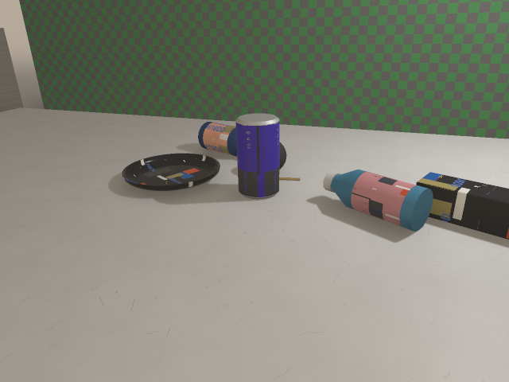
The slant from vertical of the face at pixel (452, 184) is 90 deg.
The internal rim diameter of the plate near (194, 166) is 17 cm.
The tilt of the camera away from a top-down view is 67 deg.
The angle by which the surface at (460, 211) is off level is 90 deg.
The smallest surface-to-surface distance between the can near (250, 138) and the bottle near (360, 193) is 7 cm.
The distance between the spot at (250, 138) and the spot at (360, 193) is 17 cm.
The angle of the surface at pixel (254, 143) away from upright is 0 deg.
